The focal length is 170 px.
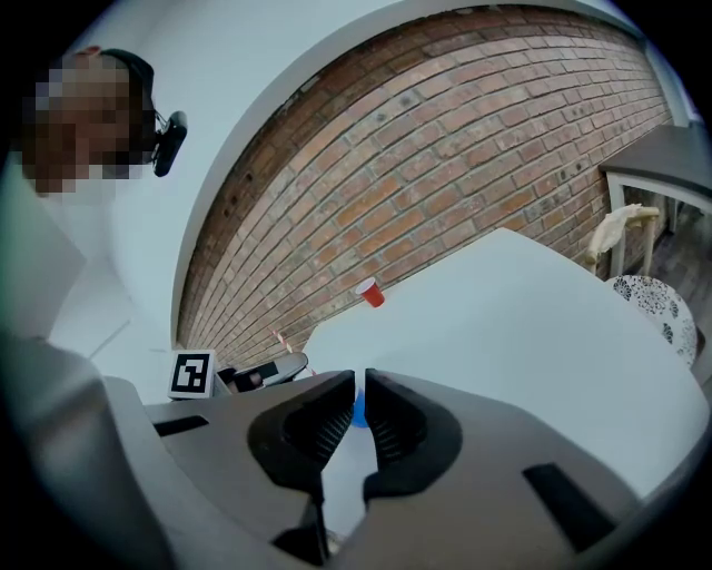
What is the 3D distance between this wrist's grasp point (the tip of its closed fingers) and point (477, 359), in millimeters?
235

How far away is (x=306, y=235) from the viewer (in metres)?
0.59

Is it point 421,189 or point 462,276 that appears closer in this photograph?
point 462,276

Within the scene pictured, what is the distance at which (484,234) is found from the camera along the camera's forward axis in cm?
47.4

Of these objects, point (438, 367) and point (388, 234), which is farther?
point (388, 234)

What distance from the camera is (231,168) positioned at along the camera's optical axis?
0.50m

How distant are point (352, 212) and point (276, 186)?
30.0 cm

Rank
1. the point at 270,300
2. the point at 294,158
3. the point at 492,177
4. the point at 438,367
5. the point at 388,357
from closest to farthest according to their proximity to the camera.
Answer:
1. the point at 438,367
2. the point at 388,357
3. the point at 492,177
4. the point at 294,158
5. the point at 270,300

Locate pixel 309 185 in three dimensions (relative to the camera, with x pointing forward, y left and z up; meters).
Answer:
(0.505, 0.164, 0.335)

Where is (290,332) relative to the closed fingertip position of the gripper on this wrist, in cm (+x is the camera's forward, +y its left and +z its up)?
(76.1, 36.5, -20.8)

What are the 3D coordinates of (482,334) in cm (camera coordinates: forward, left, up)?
(24.7, -21.5, -8.6)

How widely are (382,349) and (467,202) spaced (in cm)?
50.8

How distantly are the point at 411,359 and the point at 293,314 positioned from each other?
0.65m

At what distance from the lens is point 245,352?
1.12 metres

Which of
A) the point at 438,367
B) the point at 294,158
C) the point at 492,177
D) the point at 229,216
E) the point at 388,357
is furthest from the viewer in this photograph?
the point at 229,216

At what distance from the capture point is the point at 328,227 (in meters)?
0.56

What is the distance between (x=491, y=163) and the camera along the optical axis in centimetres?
36.7

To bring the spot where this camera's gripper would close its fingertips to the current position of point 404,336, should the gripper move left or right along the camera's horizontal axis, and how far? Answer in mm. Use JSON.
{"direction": "right", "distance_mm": 114}

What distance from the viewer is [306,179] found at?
49.7 cm

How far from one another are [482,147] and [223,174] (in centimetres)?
87.7

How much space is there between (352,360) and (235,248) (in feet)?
2.37

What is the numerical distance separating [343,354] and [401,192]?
52.2cm

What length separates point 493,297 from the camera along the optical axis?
28.5 cm

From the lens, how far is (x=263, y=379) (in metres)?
0.19

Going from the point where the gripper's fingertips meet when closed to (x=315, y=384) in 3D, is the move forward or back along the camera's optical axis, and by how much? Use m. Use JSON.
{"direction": "back", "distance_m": 0.027}

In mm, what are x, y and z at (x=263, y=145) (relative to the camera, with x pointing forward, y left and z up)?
(451, 343, 503)

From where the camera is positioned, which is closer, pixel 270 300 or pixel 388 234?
pixel 388 234
